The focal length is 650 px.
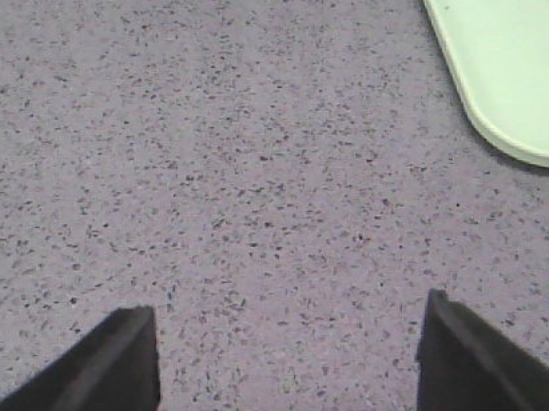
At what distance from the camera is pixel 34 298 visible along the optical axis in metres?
0.225

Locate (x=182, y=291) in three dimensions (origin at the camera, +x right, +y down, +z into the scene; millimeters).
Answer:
(-32, 30, 229)

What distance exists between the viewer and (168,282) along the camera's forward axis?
0.232m

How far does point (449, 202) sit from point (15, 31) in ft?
0.703

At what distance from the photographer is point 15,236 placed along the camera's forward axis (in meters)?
0.240

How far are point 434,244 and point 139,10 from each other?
188mm

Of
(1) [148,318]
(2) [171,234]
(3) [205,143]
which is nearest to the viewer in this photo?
(1) [148,318]

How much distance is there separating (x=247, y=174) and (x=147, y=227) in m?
0.046

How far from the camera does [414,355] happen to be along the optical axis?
0.713 feet

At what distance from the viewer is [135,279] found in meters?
0.231

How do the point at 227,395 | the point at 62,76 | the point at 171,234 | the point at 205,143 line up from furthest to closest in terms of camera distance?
the point at 62,76 → the point at 205,143 → the point at 171,234 → the point at 227,395

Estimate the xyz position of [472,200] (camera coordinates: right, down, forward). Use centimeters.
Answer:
(8.0, -0.2, 26.3)

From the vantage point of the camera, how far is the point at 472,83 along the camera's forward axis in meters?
0.305

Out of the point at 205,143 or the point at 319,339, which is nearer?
the point at 319,339

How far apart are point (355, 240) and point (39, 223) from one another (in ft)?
0.385

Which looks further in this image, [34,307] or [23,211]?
[23,211]

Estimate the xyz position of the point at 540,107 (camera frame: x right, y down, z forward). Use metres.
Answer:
(0.121, -0.045, 0.297)

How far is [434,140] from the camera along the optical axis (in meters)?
0.283

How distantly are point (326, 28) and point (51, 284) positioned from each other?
184mm

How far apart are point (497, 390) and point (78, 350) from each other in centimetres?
6.0

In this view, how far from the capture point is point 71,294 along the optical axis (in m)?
0.227

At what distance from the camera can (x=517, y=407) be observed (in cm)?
8.2

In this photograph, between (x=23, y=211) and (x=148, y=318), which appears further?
(x=23, y=211)
